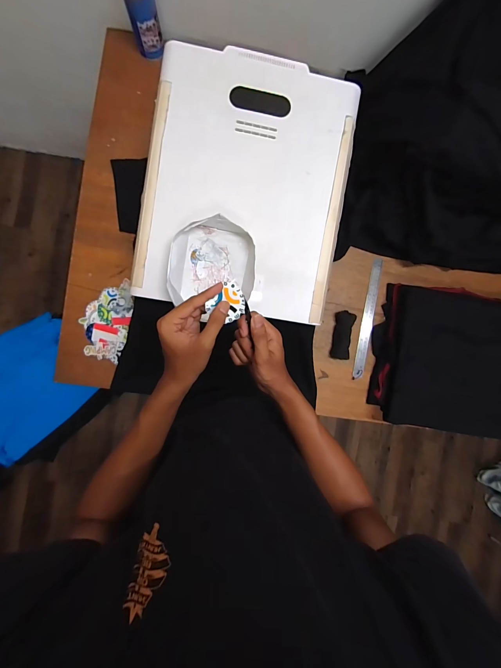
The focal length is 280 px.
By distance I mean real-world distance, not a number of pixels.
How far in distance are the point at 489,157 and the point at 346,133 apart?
26.3cm

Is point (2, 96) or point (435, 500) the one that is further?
point (435, 500)

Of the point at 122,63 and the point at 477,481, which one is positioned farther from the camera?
the point at 477,481

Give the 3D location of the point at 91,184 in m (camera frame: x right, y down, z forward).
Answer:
(-0.397, -0.375, 0.709)

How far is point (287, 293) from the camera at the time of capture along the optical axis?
1.933 ft

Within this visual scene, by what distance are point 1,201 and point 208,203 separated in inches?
61.17

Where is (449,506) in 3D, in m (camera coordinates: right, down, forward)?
(1.169, 1.013, 1.661)

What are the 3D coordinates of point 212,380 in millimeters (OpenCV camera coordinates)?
(-80, 97, 599)

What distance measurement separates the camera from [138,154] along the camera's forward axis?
2.397ft

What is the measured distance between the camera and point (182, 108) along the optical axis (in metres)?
0.556

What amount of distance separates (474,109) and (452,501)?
1.976 m

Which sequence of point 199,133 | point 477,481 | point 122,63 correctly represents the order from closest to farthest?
point 199,133 < point 122,63 < point 477,481

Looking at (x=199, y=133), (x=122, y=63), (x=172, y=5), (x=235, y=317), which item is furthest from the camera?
(x=122, y=63)

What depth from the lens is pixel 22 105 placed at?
1.300m

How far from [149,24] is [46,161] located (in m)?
1.156

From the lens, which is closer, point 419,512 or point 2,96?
point 2,96

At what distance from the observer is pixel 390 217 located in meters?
0.668

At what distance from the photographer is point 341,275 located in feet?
2.532

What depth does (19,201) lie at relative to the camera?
1.459 m

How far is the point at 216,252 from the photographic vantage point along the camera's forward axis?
567 mm

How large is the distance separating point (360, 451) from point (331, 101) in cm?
160.7

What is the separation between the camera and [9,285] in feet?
4.734

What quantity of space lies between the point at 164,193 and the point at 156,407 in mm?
419
